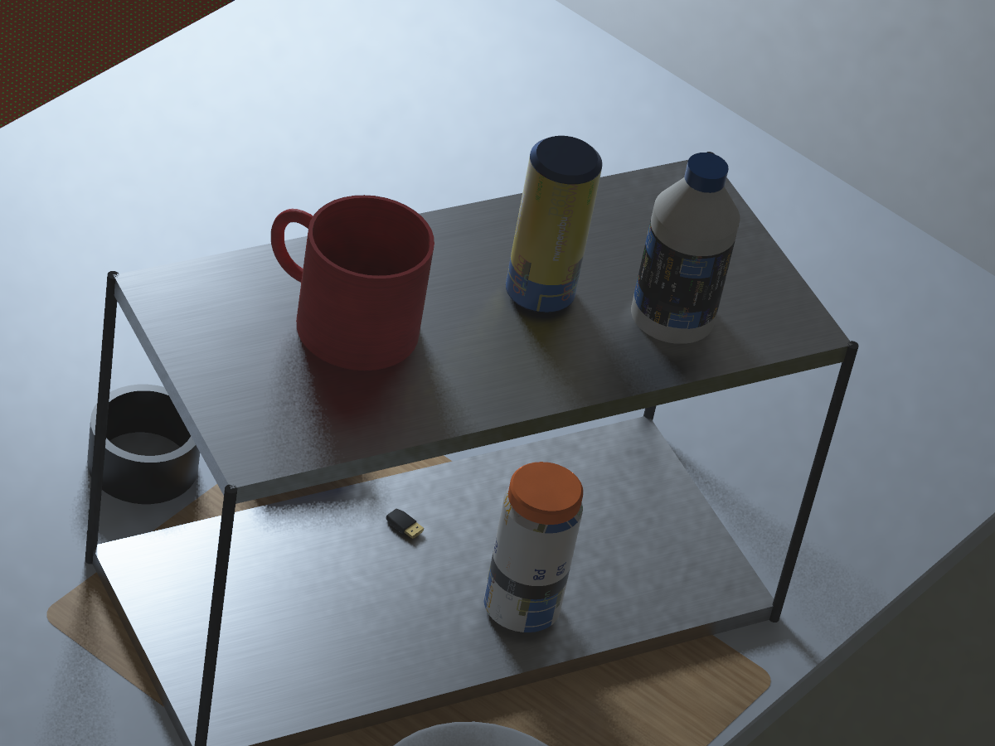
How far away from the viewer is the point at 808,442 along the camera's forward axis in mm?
2837

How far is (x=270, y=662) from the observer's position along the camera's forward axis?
254.4cm

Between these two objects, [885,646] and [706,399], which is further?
[885,646]

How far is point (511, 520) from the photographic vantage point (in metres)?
2.53

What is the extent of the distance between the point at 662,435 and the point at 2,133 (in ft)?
2.22

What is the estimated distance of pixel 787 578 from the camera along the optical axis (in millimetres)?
2638

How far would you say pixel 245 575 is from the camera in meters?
2.61

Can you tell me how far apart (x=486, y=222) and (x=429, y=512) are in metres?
0.29

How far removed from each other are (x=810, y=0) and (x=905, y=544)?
1.838ft

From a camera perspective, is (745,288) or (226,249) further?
(226,249)

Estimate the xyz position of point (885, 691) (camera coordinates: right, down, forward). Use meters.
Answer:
(0.401, 0.330, 3.404)

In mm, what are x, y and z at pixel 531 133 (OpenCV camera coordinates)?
(32, -225, 3094)

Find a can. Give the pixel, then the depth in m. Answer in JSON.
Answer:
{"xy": [553, 224], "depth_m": 2.384}

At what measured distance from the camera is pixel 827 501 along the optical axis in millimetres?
2787

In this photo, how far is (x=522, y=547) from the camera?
8.318 ft

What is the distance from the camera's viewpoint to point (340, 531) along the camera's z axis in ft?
8.72

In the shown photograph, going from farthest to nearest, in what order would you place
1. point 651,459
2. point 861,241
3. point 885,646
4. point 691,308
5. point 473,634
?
point 885,646 → point 861,241 → point 651,459 → point 473,634 → point 691,308

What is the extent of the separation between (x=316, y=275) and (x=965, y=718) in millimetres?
1244

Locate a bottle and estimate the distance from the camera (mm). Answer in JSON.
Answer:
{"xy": [686, 254], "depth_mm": 2385}
